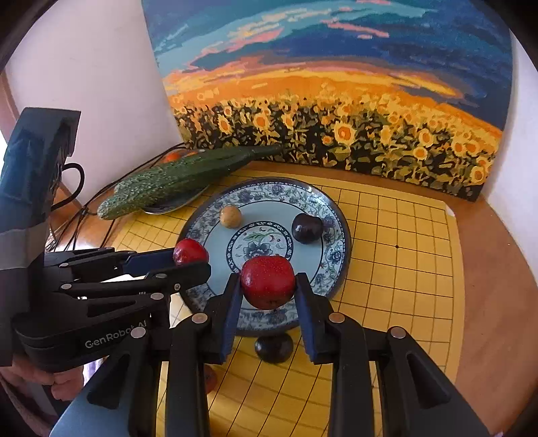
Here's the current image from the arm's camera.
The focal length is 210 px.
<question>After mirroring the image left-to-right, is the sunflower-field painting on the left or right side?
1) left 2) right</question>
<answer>1</answer>
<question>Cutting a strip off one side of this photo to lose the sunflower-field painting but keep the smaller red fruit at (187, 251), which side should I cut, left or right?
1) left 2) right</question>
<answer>2</answer>
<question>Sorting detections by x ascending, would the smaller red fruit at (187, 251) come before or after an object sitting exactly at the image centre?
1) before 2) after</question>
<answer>1</answer>
